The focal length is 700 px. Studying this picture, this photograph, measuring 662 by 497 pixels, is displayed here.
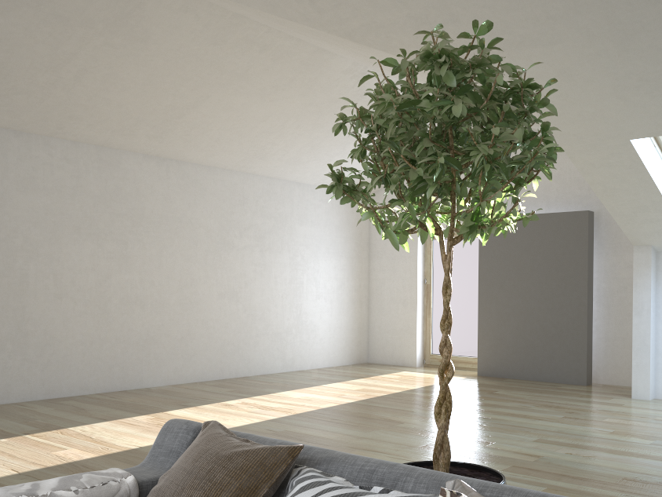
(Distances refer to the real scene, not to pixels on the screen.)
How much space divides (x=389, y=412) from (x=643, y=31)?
395cm

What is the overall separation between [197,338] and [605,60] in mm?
5943

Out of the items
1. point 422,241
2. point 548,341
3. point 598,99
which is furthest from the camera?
point 548,341

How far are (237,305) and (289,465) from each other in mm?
7559

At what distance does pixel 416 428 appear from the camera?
19.2ft

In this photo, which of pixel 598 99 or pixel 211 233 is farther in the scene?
pixel 211 233

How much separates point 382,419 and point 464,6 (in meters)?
3.54

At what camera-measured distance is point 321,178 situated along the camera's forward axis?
1046 centimetres

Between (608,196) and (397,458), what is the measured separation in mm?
3651

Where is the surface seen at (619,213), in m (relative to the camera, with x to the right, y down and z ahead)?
(2.98, -0.36, 7.05)

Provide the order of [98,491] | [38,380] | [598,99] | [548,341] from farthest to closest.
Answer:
1. [548,341]
2. [38,380]
3. [598,99]
4. [98,491]

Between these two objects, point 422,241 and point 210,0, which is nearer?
point 422,241

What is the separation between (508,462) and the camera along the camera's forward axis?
4.63 m

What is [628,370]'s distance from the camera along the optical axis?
336 inches

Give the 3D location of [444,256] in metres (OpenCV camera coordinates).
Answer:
(0.38, 0.03, 2.31)

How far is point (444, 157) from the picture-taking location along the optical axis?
6.46 feet

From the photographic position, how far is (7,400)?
7.22 m

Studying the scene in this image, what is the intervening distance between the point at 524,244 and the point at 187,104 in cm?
468

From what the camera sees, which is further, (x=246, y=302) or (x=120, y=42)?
(x=246, y=302)

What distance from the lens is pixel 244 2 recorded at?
5641 mm

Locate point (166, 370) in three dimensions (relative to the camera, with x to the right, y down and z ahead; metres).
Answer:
(-2.00, 1.49, 8.60)

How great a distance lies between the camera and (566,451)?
4970 mm

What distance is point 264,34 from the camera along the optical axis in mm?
6951
